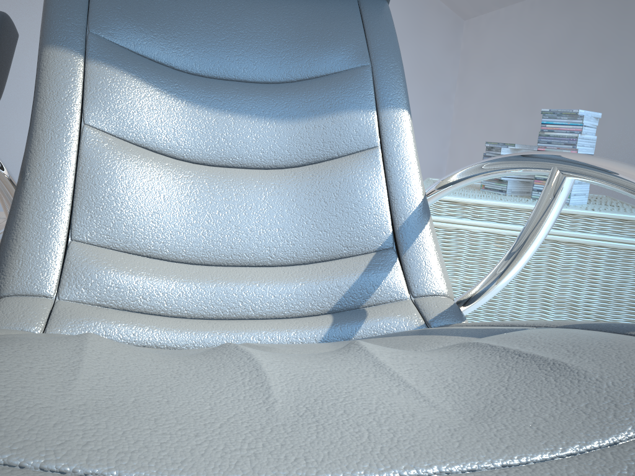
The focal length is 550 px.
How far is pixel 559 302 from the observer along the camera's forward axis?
1.65 m

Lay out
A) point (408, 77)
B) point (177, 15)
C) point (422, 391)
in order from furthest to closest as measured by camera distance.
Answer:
1. point (408, 77)
2. point (177, 15)
3. point (422, 391)

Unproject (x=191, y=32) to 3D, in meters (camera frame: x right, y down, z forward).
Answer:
(-0.25, -0.40, 1.08)

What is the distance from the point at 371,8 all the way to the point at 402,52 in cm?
269

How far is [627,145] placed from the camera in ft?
7.95

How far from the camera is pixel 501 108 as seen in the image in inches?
132

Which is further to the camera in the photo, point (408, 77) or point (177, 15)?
point (408, 77)

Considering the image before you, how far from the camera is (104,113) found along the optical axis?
35.8 inches

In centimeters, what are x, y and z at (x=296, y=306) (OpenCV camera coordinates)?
(-3, 11, 87)

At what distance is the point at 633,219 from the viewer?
5.06 feet

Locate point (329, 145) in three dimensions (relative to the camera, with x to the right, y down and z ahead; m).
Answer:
(0.02, -0.17, 1.02)

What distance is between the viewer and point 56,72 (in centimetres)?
90

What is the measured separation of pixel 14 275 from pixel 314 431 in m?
0.61

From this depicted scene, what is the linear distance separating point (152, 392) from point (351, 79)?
87cm

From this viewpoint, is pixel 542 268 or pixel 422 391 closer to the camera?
pixel 422 391

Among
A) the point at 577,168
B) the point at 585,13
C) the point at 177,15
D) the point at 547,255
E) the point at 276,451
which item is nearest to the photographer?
the point at 276,451

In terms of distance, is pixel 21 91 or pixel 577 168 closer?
pixel 577 168

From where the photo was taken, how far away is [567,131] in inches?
67.3

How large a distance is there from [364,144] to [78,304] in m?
0.56

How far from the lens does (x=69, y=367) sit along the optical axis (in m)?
0.33

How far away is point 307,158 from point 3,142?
9.64 ft

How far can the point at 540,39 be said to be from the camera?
3020 millimetres

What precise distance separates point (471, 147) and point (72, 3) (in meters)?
3.07
